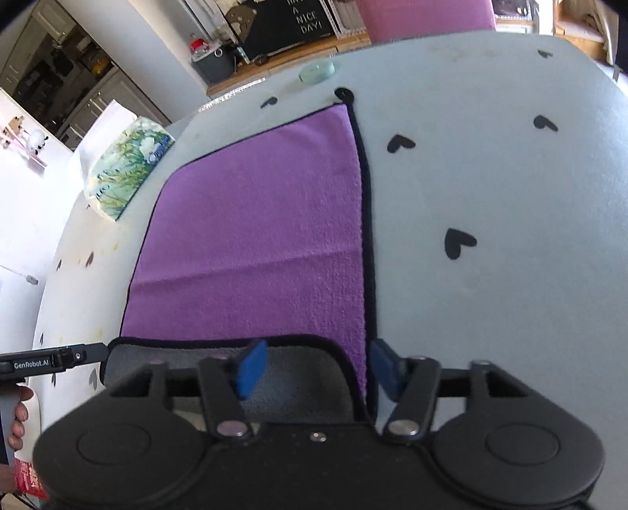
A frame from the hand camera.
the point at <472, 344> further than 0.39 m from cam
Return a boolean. false
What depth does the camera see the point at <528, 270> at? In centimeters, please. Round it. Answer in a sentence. From where the picture was taken, the point at <528, 270> is about 16 cm away.
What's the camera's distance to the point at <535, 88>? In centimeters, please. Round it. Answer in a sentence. From the viewpoint of this photo, the point at <535, 88> is 21 cm away.
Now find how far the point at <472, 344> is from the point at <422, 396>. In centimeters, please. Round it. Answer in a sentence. The 3D distance between the point at <422, 396> and the point at <472, 344> comes to 12 cm.
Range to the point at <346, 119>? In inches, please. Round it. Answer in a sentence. From the lens, the point at <346, 119> is about 11 in away.
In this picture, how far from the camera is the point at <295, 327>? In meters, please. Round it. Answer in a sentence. The depth of the point at <295, 327> is 0.20 m.
